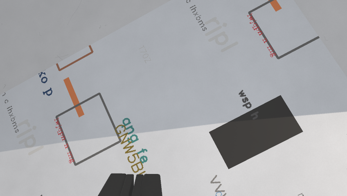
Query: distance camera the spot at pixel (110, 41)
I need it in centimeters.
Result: 25.1
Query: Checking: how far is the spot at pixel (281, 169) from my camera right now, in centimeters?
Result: 21.0
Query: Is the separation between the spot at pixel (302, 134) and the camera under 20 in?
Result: yep
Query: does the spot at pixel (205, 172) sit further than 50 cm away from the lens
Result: nope
